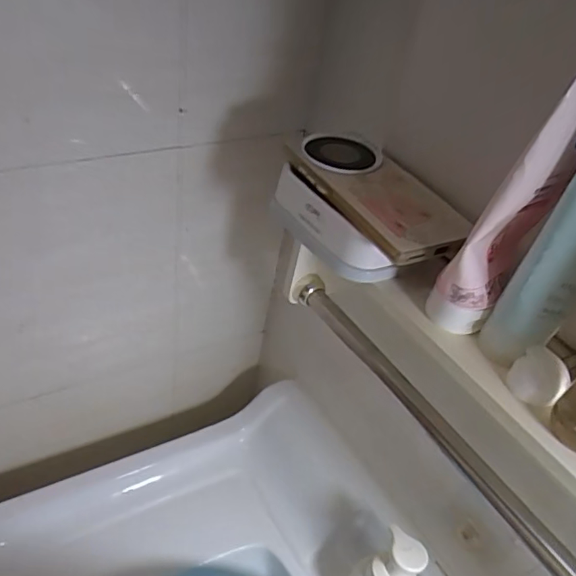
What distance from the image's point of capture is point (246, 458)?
674 mm

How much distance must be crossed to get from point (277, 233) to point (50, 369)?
33.3cm

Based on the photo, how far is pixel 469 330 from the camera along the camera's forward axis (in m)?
0.371

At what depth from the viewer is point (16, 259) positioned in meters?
0.492

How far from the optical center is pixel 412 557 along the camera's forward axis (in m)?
0.464

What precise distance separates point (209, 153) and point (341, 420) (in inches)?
14.22

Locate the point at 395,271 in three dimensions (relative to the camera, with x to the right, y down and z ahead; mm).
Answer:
(78, -10, 405)

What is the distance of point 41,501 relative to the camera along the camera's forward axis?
563 millimetres

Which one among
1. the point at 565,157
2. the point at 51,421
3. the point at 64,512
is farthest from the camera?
the point at 51,421

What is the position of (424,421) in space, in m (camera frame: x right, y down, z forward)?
(0.106, 0.107, 0.407)

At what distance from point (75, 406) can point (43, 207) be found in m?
0.305

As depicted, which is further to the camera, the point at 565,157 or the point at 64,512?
the point at 64,512

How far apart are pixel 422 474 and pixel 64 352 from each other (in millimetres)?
443

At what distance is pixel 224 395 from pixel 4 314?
1.339 feet

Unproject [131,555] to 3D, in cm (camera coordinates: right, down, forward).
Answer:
(-19.1, 32.8, 56.5)

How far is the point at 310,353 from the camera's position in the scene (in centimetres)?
77.7

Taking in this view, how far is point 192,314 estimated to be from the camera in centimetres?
67.8

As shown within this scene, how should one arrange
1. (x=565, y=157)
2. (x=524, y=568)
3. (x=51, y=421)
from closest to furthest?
(x=565, y=157) → (x=524, y=568) → (x=51, y=421)

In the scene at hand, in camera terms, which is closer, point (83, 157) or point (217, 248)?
point (83, 157)

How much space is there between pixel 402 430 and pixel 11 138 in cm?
49.9

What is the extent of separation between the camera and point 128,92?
0.471 m

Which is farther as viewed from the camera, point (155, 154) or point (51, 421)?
point (51, 421)

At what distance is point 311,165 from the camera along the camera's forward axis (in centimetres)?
42.7
